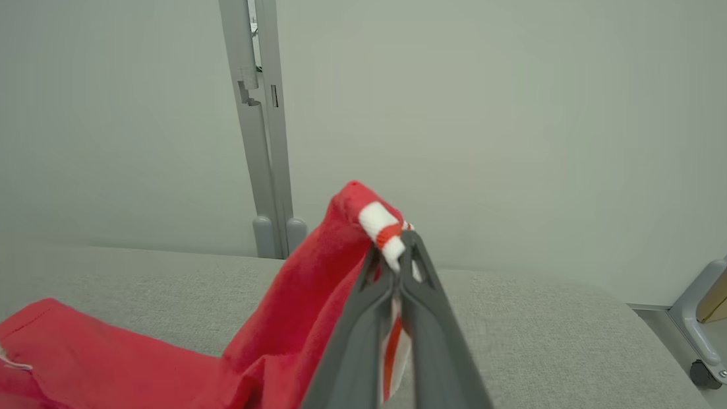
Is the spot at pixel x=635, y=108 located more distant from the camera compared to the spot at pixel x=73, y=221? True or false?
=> false
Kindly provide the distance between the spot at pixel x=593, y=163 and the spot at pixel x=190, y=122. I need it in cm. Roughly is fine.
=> approximately 73 cm
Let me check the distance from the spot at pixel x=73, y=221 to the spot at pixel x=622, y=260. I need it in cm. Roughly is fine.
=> approximately 122 cm
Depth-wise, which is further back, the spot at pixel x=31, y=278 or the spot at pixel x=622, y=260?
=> the spot at pixel x=622, y=260
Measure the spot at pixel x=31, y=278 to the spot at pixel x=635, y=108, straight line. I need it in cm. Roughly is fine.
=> approximately 86 cm
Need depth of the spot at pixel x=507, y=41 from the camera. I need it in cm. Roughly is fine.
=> approximately 48 cm
